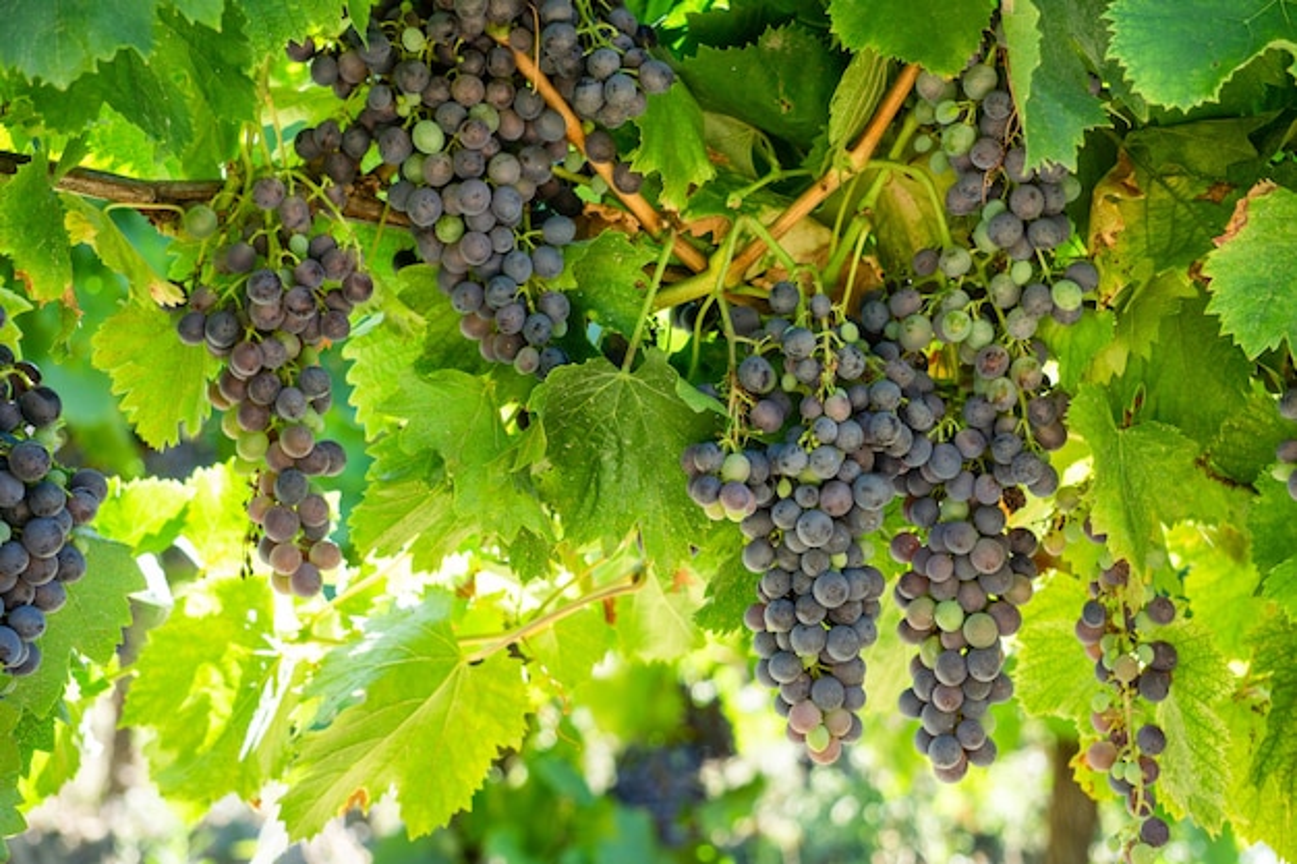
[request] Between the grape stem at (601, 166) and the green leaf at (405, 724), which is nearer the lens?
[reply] The grape stem
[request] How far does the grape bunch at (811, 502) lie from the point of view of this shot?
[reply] 78 centimetres
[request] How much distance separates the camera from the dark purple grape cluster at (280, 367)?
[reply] 81 centimetres
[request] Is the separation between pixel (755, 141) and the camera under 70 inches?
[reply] Yep
